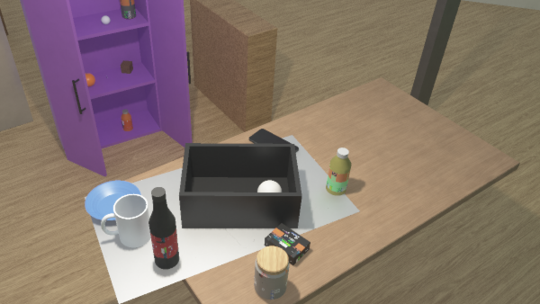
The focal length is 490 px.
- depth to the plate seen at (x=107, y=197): 1.32m.
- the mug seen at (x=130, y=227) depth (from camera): 1.15m.
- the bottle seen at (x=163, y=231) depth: 1.07m.
